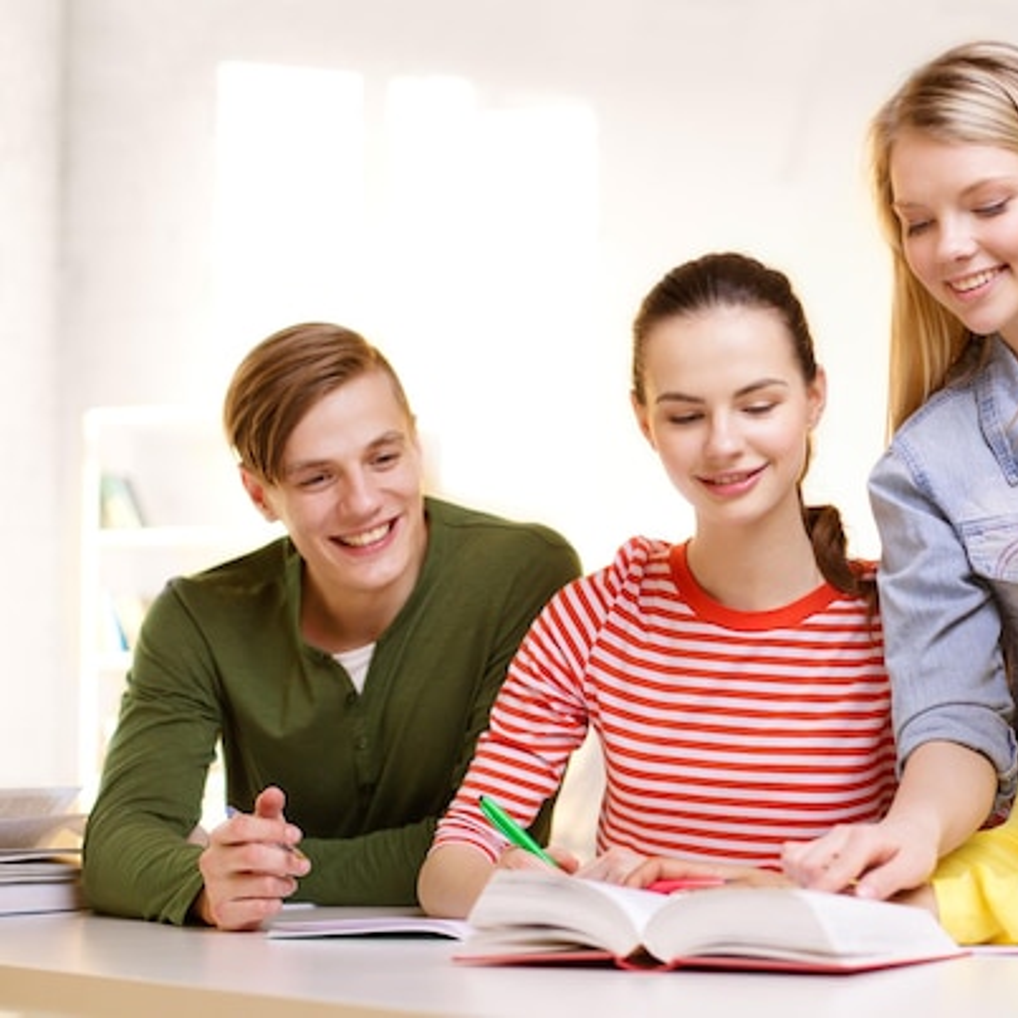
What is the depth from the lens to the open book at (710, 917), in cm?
220.4
